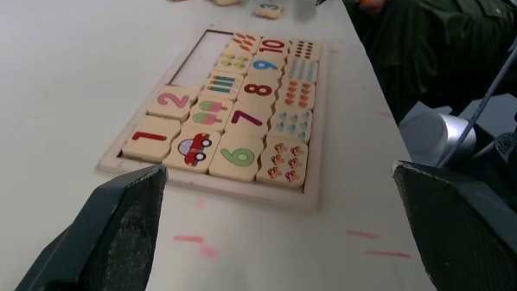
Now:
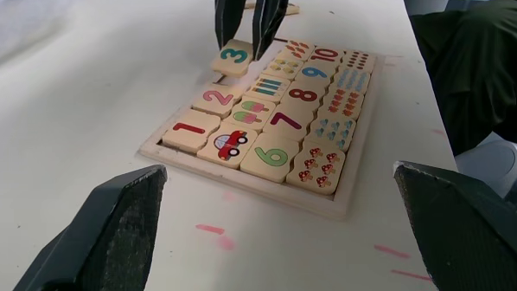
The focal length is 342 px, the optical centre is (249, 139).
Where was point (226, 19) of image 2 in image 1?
moved
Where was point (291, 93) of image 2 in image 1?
[246, 88]
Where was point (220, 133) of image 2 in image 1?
[182, 138]
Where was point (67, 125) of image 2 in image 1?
[10, 146]
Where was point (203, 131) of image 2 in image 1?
[165, 137]
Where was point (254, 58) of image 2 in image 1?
moved
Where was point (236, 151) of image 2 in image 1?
[202, 156]
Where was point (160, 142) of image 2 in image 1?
[120, 154]
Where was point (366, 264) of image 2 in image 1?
[342, 250]
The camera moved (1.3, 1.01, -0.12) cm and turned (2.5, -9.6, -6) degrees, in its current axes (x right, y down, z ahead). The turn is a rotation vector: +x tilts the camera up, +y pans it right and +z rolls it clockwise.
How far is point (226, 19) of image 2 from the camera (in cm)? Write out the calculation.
Same point in image 1: it moved, so can't triangulate
Depth by eye: about 28.6 cm
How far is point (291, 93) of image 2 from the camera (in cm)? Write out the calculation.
Same point in image 1: (246, 88)
Lens distortion: small
Without the rotation = (246, 88) rotated by (-2.5, 9.6, 6) degrees = (308, 106)
Parallax in x = 308 - 291 = 17 px
Pixels from centre = 308 - 249 = 59 px
Depth = (focal length * move right - pixels from centre * move ahead) / parallax = (342 * 1.3 - 59 * (-0.12)) / 17 = (444.6 - (-7.08)) / 17 = 451.68 / 17 = 26.6 cm
